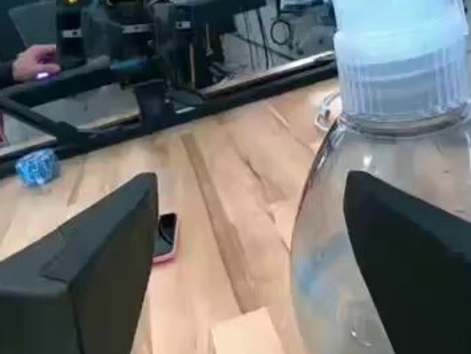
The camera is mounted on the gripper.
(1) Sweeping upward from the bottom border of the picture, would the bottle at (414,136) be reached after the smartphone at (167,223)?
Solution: Yes.
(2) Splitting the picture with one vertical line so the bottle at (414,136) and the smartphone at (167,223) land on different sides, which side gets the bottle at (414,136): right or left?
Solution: Right.
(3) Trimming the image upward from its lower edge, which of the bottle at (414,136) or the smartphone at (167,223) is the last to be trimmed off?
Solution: The bottle.
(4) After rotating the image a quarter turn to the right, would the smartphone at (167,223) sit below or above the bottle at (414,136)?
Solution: Above.
